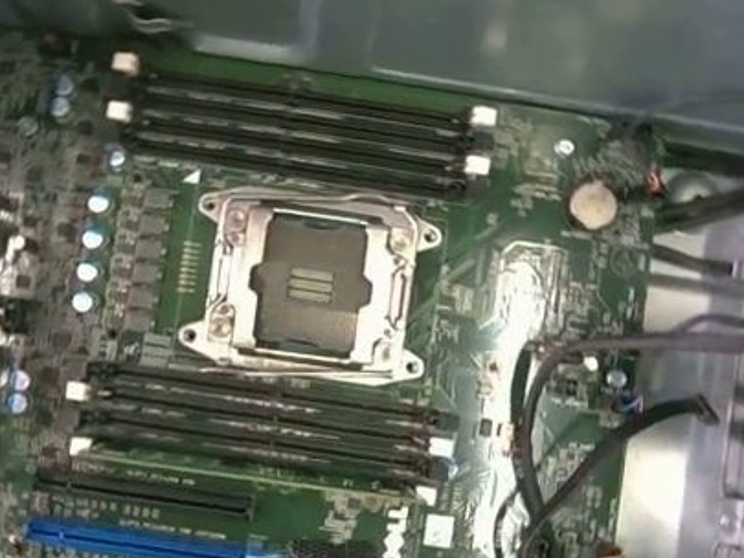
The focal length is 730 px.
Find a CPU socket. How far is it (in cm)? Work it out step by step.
Position in the image: (311, 270)
Edges: (212, 272), (409, 297)
Apparent span = √((409 − 212)² + (297 − 272)²) = 199 px
Actual span ≈ 8.3 cm
Depth = focal length × actual span / apparent span = 730 × 8.3 / 199 = 30.4 cm
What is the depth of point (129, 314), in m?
0.302
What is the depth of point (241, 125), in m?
0.308
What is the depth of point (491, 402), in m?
0.305
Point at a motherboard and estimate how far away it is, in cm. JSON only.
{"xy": [237, 298], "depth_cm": 29.9}
